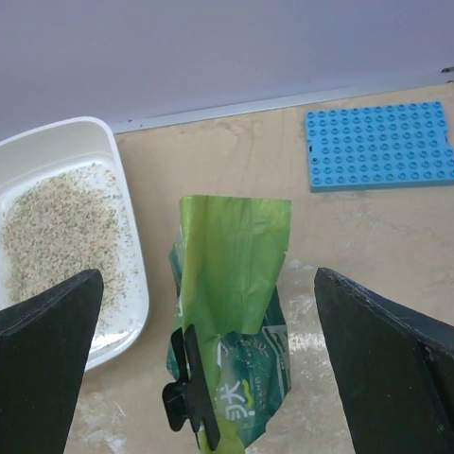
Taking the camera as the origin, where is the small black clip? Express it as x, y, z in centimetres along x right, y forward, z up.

-1.7, 27.6, -12.3

